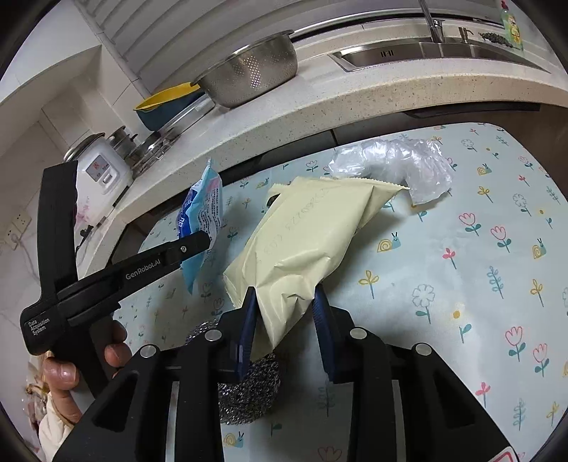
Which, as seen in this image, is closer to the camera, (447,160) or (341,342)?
(341,342)

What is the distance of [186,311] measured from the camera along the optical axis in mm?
216

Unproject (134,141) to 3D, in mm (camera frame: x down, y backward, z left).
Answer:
(-413, -703, 642)

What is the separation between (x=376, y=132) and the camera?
0.246m

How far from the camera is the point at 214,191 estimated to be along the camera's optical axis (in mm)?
205

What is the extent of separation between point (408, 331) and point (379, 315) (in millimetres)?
23

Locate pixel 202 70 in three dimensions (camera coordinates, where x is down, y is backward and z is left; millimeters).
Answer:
(-672, -642, 329)

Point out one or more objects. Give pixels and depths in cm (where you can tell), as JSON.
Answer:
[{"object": "sink", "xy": [444, 49]}, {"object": "steel scourer", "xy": [248, 387], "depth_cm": 10.6}, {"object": "pale yellow pack", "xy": [312, 230], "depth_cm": 12.1}, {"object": "crumpled clear plastic bag", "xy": [393, 162]}]

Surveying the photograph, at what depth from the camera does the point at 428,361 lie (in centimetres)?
5.6

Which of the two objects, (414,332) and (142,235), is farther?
(142,235)

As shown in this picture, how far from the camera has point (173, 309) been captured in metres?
0.229

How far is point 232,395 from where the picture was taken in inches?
4.05

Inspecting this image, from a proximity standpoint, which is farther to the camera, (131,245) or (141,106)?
(141,106)

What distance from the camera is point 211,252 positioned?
25.6cm

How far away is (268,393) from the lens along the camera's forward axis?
108 mm

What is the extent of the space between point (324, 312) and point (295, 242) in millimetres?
43

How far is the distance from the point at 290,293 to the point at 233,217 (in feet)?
0.628

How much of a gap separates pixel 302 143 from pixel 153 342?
0.322 meters
